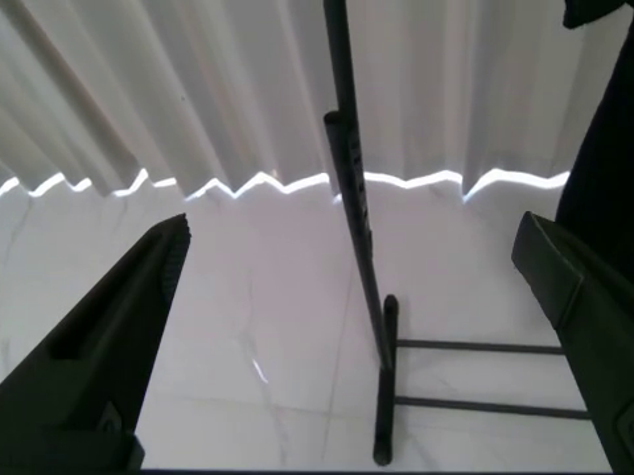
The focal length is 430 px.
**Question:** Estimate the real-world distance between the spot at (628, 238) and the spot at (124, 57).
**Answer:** It's about 122.8 centimeters.

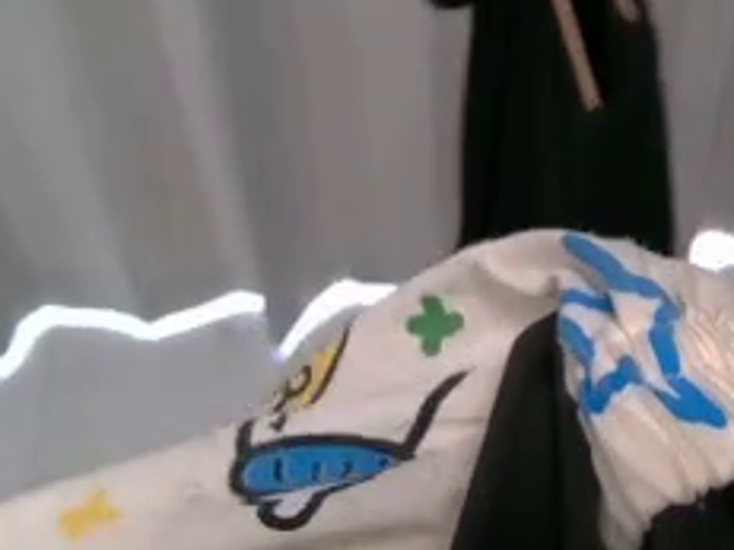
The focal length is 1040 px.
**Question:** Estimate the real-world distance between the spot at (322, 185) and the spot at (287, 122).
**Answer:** It's about 12.5 centimeters.

